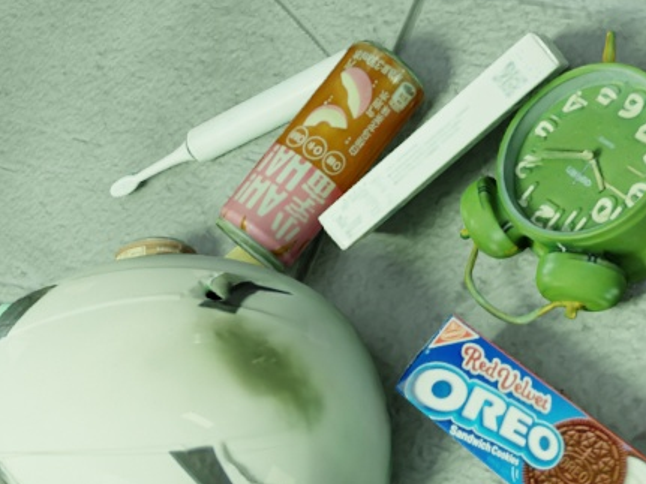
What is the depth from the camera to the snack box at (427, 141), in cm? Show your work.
Edge pixels: (331, 237), (551, 43)
Real size parallel to the image plane ≈ 17.1 cm
Apparent size = sqrt((551 - 331)^2 + (237 - 43)^2) = 293 px
Focal length ≈ 1380 px
Depth = focal length * real size / apparent size = 1380 * 17.1 / 293 = 80.5 cm
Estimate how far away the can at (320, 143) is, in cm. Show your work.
Edge pixels: (397, 57), (243, 251)
Real size parallel to the image plane ≈ 15.6 cm
Apparent size = sqrt((397 - 243)^2 + (251 - 57)^2) = 248 px
Depth = focal length * real size / apparent size = 1380 * 15.6 / 248 = 86.8 cm
